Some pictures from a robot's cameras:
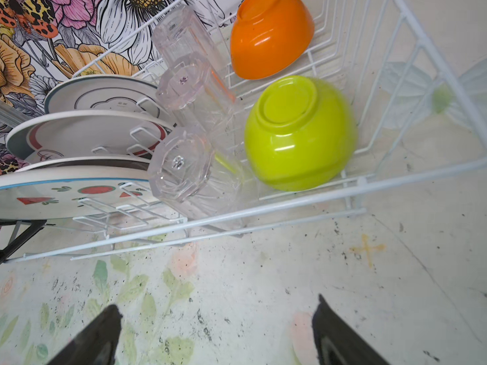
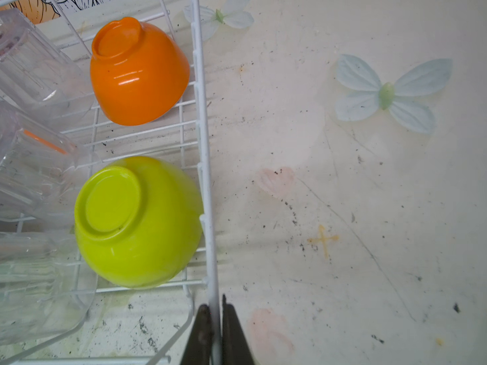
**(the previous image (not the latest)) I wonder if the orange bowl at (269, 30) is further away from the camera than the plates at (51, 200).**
yes

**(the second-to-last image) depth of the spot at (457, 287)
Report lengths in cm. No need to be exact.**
18

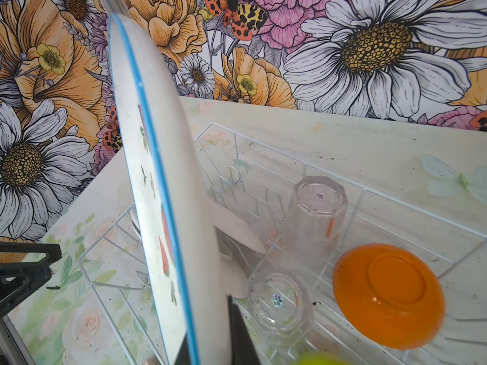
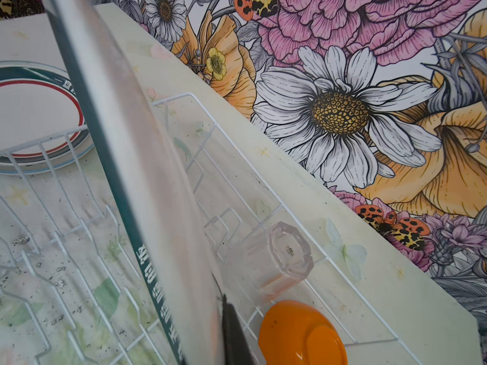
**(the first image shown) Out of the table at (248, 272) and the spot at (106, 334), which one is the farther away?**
table at (248, 272)

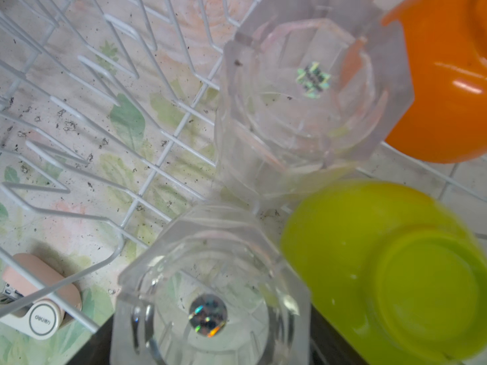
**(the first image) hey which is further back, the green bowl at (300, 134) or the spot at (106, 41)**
spot at (106, 41)

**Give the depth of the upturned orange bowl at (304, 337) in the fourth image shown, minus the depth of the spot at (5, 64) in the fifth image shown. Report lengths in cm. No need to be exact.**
8

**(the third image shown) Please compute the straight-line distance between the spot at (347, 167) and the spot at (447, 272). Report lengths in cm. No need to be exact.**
20

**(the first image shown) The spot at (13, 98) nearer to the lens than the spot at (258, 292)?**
no

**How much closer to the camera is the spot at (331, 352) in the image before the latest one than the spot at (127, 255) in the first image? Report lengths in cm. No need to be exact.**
5

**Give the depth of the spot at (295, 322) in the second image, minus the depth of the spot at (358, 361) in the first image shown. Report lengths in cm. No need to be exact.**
12

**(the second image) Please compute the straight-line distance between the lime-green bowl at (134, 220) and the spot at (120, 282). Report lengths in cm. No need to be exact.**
5

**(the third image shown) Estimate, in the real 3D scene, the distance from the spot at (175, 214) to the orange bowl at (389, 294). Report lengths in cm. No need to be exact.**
29

